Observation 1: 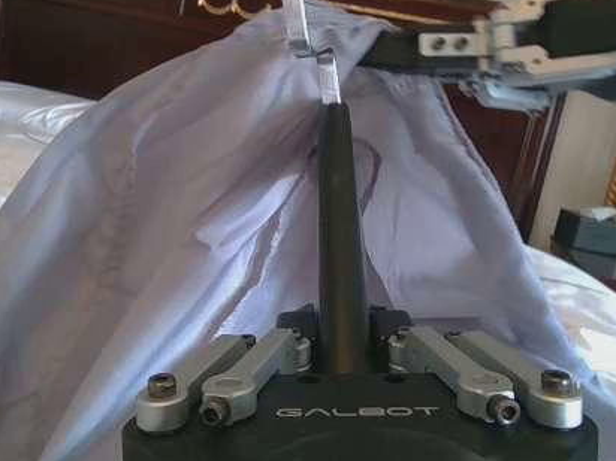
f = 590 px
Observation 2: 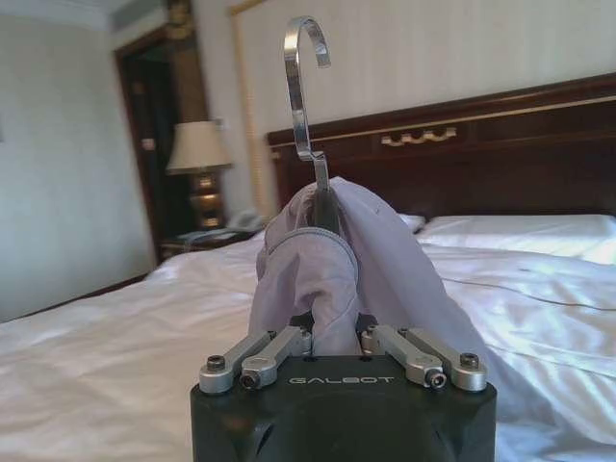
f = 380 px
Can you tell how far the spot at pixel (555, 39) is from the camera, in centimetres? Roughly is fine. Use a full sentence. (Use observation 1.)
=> The camera sees the spot at pixel (555, 39) at a depth of 23 cm.
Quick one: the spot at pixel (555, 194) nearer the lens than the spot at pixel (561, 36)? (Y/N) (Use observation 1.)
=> N
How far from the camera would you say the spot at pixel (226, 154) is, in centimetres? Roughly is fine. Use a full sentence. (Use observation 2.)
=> The spot at pixel (226, 154) sits 260 cm from the camera.
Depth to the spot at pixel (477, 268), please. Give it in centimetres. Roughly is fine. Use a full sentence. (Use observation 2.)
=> The range from the camera to the spot at pixel (477, 268) is 105 cm.
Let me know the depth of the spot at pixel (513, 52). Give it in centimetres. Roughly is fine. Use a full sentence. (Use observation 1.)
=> The depth of the spot at pixel (513, 52) is 24 cm.
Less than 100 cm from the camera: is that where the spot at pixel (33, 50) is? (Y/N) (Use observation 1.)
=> N
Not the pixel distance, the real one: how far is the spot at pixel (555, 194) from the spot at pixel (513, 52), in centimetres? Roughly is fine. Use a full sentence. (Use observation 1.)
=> The Euclidean distance from the spot at pixel (555, 194) to the spot at pixel (513, 52) measures 161 cm.
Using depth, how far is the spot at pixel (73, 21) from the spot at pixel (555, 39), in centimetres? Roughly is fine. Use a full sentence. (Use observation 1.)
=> The actual distance between the spot at pixel (73, 21) and the spot at pixel (555, 39) is close to 198 cm.
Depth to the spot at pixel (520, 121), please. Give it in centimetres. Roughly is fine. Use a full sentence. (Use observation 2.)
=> The distance from the camera to the spot at pixel (520, 121) is 159 cm.
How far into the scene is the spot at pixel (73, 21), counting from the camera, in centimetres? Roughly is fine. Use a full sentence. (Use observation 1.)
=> Measured from the camera, the spot at pixel (73, 21) is 190 cm away.
